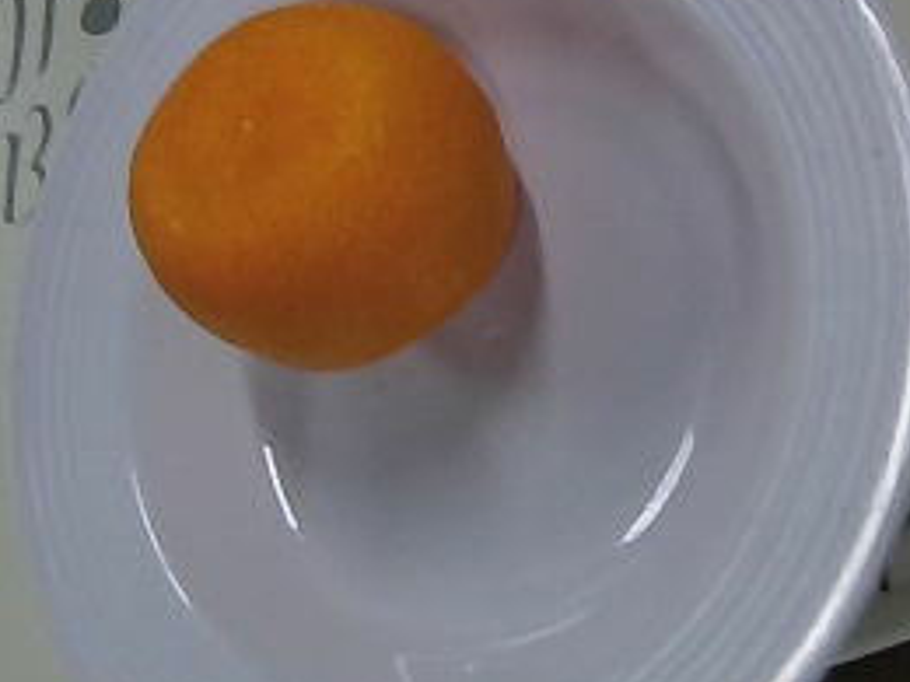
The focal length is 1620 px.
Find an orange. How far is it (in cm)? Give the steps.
Location: (323, 169)
Endpoints: (195, 316), (455, 56)
Apparent size = sqrt((455 - 195)**2 + (316 - 56)**2) = 368 px
True size ~ 6.7 cm
Distance from the camera = focal length * true size / apparent size = 1620 * 6.7 / 368 = 29.5 cm
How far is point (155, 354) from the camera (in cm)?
33.8
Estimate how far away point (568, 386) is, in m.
0.304
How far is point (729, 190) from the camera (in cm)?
28.2
